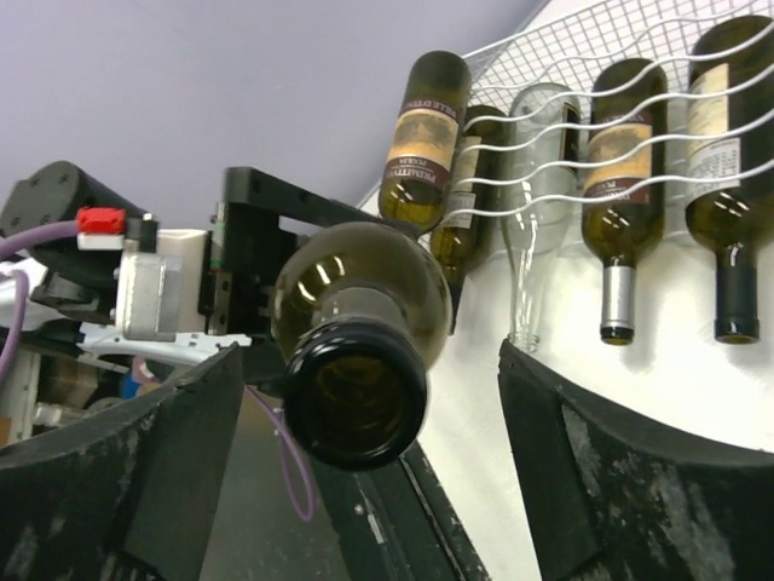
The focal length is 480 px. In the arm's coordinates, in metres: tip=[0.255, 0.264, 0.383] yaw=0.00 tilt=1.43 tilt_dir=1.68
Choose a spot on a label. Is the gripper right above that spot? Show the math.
Label: at (420, 154)
Spot straight below the gripper: (641, 484)
Gap right in the picture ≈ -0.094 m
Gap up in the picture ≈ 0.305 m
Picture right, in the arm's axes = (cos(yaw), sin(yaw)) = (cos(0.00), sin(0.00)) = (1.000, 0.000)
Picture up, in the arm's axes = (-sin(yaw), cos(yaw)) = (0.000, 1.000)
Move = gap right × picture right + gap up × picture up = -0.094 × (1.000, 0.000) + 0.305 × (0.000, 1.000) = (-0.094, 0.305) m
Goal = tip + move = (0.255, 0.264) + (-0.094, 0.305) = (0.161, 0.569) m
Length of the move = √((-0.094)² + 0.305²) = 0.319 m
Lined up (within 0.02 m)? 0.319 ≥ 0.02, so no
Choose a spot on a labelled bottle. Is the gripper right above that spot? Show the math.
Labelled bottle: at (455, 241)
Spot straight below the gripper: (641, 484)
Gap right in the picture ≈ -0.117 m
Gap up in the picture ≈ 0.266 m
Picture right, in the arm's axes = (cos(yaw), sin(yaw)) = (cos(0.00), sin(0.00)) = (1.000, 0.000)
Picture up, in the arm's axes = (-sin(yaw), cos(yaw)) = (0.000, 1.000)
Move = gap right × picture right + gap up × picture up = -0.117 × (1.000, 0.000) + 0.266 × (0.000, 1.000) = (-0.117, 0.266) m
Goal = tip + move = (0.255, 0.264) + (-0.117, 0.266) = (0.138, 0.530) m
Length of the move = √((-0.117)² + 0.266²) = 0.291 m
Lined up (within 0.02 m)? 0.291 ≥ 0.02, so no
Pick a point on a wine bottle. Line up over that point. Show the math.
Wine bottle: at (622, 230)
Spot straight below the gripper: (641, 484)
Gap right in the picture ≈ 0.052 m (measured parallel to the ground, though from here the point appears left of the landing spot)
Gap up in the picture ≈ 0.206 m
Picture right, in the arm's axes = (cos(yaw), sin(yaw)) = (cos(0.00), sin(0.00)) = (1.000, 0.000)
Picture up, in the arm's axes = (-sin(yaw), cos(yaw)) = (0.000, 1.000)
Move = gap right × picture right + gap up × picture up = 0.052 × (1.000, 0.000) + 0.206 × (0.000, 1.000) = (0.052, 0.206) m
Goal = tip + move = (0.255, 0.264) + (0.052, 0.206) = (0.307, 0.470) m
Length of the move = √(0.052² + 0.206²) = 0.212 m
Lined up already (within 0.02 m)? 0.212 ≥ 0.02, so no
